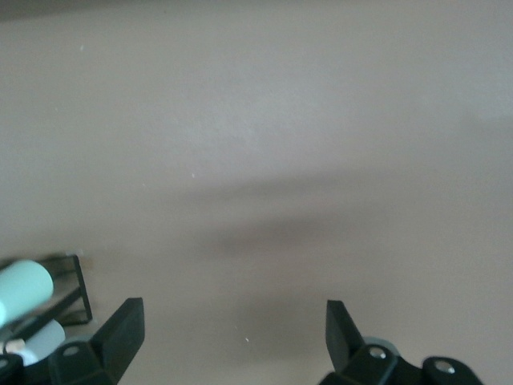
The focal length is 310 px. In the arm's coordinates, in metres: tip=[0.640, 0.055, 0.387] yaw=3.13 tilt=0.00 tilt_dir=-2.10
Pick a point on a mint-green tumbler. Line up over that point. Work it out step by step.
Mint-green tumbler: pixel (24, 289)
Where the gripper would land: (249, 202)
Gap right in the image ≈ -0.327 m
Gap up in the image ≈ -0.106 m
Image right, in the arm's axes = (cos(yaw), sin(yaw)) = (cos(3.13), sin(3.13)) = (-1.000, 0.012)
Image up, in the arm's axes = (-sin(yaw), cos(yaw)) = (-0.012, -1.000)
Move = gap right · image right + gap up · image up = -0.327 · (-1.000, 0.012) + (-0.106) · (-0.012, -1.000) = (0.328, 0.102) m
Goal = tip + move = (0.640, 0.055) + (0.328, 0.102) = (0.968, 0.157) m
Length of the move = √(0.328² + 0.102²) = 0.343 m
Already lined up (within 0.02 m)? 0.343 ≥ 0.02, so no
